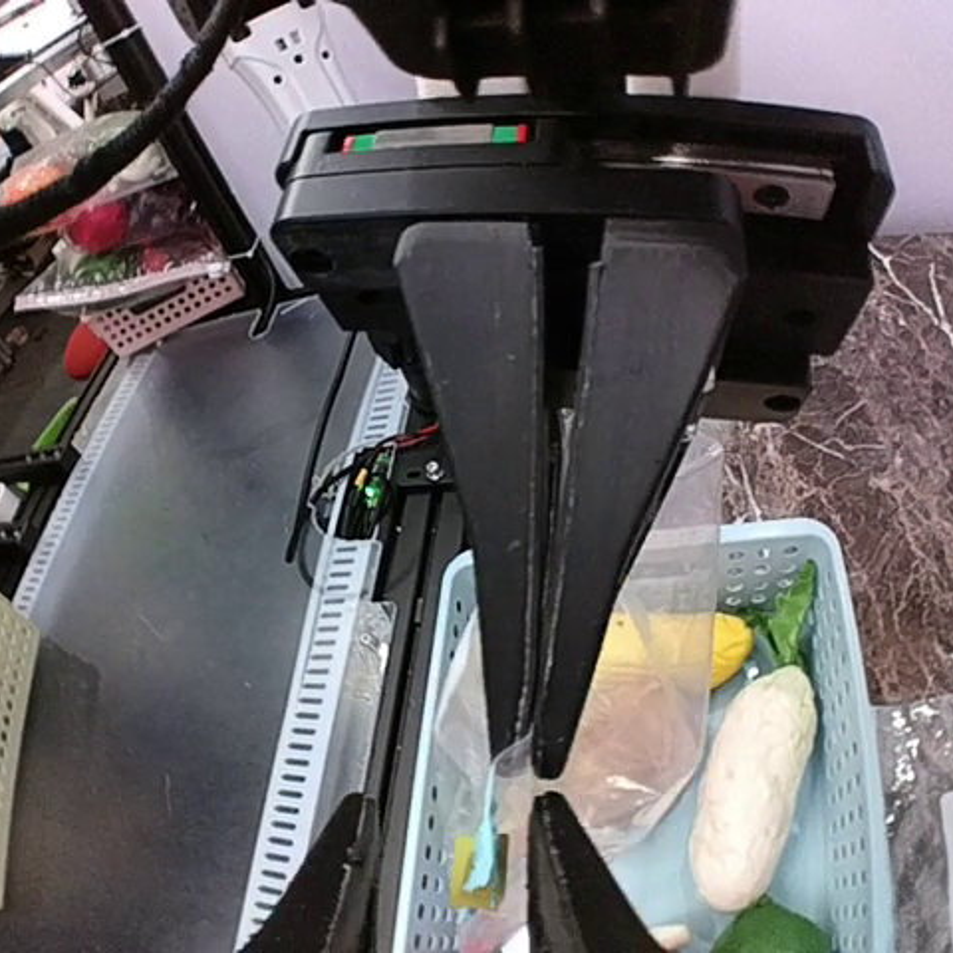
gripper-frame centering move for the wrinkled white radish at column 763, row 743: Right: 14.8 centimetres, then down: 15.0 centimetres
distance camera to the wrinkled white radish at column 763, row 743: 28.5 centimetres
